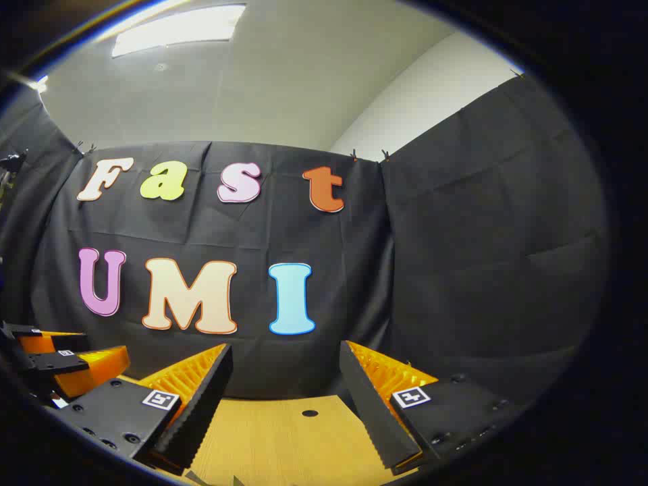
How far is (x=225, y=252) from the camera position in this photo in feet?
2.369

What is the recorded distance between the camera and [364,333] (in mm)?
810

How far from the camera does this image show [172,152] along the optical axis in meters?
0.786

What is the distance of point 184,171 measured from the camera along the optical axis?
0.776m

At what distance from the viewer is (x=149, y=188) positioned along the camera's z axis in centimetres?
68.3

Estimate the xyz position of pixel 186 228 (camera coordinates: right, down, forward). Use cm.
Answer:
(-51.4, -6.7, 69.5)

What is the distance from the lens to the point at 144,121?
1.402 meters

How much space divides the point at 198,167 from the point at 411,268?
106.4cm

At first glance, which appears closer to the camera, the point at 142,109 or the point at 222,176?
the point at 222,176

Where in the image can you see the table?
(288, 438)

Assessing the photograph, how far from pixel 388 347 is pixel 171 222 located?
1095 mm

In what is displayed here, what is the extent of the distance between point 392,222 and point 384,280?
0.323m

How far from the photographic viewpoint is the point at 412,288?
0.836m

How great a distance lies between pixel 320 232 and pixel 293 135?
6.580 ft

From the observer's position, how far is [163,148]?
0.773 meters

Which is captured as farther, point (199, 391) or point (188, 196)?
point (188, 196)

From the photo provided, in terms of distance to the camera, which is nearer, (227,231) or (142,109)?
(227,231)

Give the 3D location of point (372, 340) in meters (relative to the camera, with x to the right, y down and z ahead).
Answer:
(0.223, 0.466, 0.827)
